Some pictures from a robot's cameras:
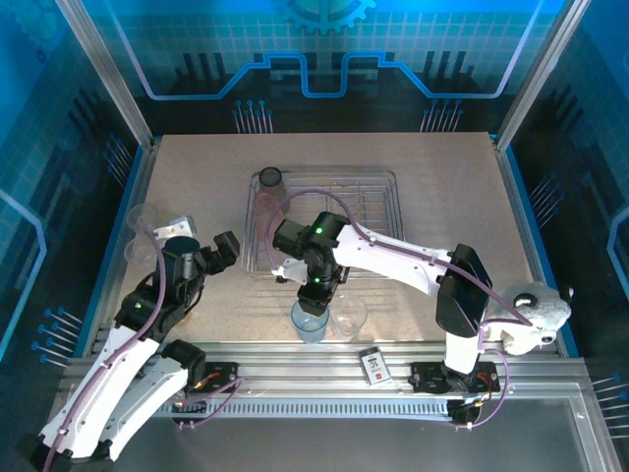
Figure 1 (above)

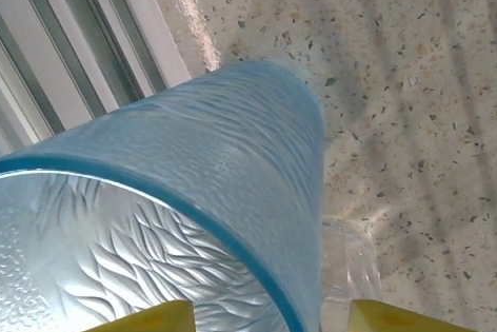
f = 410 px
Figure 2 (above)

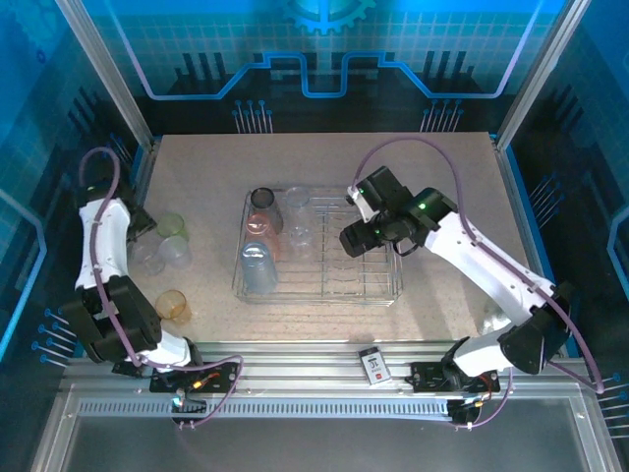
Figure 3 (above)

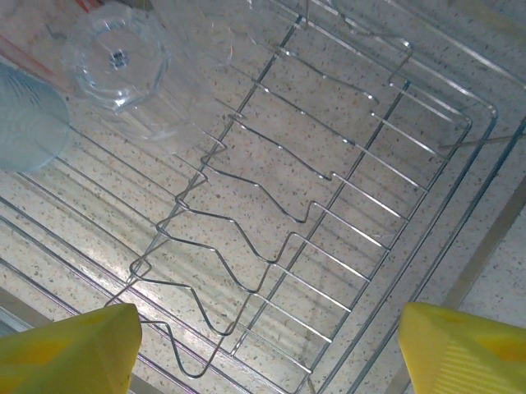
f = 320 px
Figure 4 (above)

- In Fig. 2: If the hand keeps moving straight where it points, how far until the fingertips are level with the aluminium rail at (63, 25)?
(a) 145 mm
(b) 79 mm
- (a)
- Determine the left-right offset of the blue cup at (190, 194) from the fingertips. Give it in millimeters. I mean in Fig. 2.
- Left 13 mm.
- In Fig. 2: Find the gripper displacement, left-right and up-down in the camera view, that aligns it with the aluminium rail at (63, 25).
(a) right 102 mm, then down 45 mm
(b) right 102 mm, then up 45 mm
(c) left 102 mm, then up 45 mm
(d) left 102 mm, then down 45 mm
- (c)
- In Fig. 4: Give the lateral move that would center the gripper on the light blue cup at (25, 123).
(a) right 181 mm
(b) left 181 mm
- (b)
